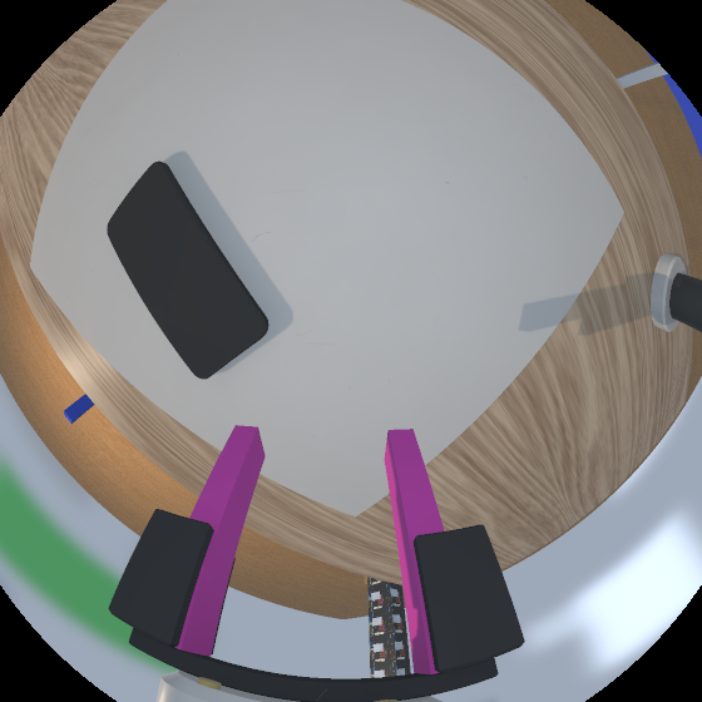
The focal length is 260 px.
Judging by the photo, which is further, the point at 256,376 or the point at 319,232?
the point at 256,376

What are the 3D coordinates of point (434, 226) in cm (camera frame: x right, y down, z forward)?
(5.0, -7.4, 13.9)

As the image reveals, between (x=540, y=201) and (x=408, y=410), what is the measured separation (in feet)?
0.597

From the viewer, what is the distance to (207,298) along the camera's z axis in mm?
147

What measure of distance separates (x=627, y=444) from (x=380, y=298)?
1.497ft

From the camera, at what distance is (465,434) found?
19.7 centimetres

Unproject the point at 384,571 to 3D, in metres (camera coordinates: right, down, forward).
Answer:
(0.052, 0.343, 0.306)

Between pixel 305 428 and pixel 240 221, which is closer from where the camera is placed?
pixel 240 221

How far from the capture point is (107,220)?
127 millimetres

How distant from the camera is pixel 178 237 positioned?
0.131 m

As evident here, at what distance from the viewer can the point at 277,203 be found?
5.28 inches

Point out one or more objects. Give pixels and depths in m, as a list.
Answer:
- phone [183, 275]: 0.141 m

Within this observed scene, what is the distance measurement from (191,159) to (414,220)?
0.502 feet

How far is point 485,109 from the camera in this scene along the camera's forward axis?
104mm

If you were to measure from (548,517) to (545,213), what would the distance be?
1.399 ft

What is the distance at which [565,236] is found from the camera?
134 mm

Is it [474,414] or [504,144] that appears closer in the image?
[504,144]

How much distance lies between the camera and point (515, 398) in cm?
18.4
